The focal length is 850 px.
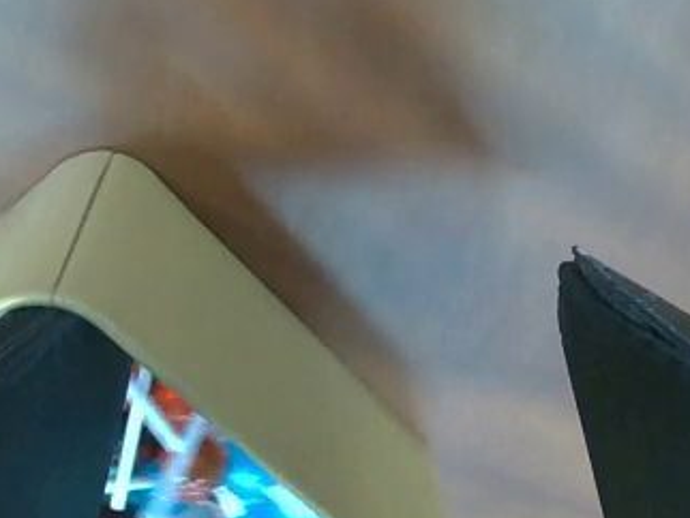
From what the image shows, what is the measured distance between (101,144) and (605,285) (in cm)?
9.5

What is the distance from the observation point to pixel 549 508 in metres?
0.22

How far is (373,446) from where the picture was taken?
0.18m

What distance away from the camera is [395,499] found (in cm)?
17.3

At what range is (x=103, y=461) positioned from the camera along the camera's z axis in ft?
0.44

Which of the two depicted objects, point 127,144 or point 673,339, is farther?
point 127,144

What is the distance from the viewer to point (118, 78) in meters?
0.15

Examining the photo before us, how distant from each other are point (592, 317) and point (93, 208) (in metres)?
0.08

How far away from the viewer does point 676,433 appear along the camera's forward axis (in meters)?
0.10

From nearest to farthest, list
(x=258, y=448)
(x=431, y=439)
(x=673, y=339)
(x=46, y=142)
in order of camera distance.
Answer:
(x=673, y=339)
(x=258, y=448)
(x=46, y=142)
(x=431, y=439)

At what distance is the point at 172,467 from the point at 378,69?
0.279 feet

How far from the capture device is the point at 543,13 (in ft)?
0.50

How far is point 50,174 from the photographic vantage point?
0.523ft

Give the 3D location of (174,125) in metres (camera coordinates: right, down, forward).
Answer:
(-0.032, -0.025, 0.158)

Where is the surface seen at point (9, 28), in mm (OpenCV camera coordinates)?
(-60, -41, 146)

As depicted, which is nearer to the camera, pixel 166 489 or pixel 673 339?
pixel 673 339

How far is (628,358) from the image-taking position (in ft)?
0.37

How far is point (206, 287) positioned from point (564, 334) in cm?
6.4

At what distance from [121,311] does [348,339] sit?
7.1cm

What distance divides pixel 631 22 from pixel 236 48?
75 mm

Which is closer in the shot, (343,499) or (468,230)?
(343,499)

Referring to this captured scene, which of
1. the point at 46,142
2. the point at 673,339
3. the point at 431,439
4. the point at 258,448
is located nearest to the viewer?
the point at 673,339

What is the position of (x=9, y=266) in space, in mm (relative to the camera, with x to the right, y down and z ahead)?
(-53, 1, 133)
